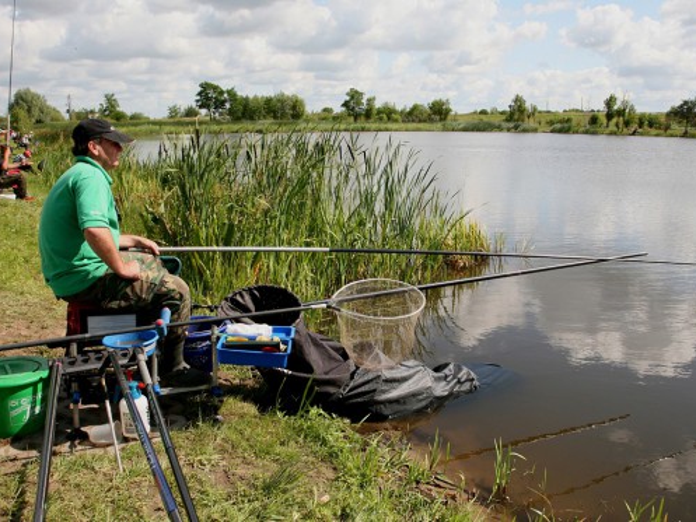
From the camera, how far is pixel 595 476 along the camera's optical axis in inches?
141

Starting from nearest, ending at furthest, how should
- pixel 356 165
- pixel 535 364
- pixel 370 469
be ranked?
pixel 370 469, pixel 535 364, pixel 356 165

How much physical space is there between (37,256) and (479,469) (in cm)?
505

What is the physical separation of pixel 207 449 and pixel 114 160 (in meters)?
1.49

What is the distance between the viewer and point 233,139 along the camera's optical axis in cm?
618

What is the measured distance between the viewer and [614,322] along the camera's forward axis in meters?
6.28

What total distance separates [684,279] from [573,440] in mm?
4853

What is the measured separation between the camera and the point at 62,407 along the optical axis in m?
3.41

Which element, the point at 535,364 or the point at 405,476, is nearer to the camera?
the point at 405,476

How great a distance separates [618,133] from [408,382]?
54536mm

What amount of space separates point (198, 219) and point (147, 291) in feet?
7.21

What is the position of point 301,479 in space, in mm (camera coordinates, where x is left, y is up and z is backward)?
(207, -980, -2958)

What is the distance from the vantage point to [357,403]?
3859 mm

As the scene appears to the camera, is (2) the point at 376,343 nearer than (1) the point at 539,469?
No

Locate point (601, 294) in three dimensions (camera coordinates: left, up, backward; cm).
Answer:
(-284, -38, -728)

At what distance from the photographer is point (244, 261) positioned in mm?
5494

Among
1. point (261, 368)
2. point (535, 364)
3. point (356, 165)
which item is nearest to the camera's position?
point (261, 368)

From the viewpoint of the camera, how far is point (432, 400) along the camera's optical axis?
421 cm

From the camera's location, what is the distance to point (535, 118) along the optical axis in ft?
251

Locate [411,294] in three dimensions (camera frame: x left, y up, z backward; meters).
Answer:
(-0.45, -0.24, -4.70)

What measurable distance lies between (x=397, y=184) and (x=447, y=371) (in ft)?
9.43

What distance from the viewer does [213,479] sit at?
2870 millimetres

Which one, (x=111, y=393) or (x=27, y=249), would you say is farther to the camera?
(x=27, y=249)
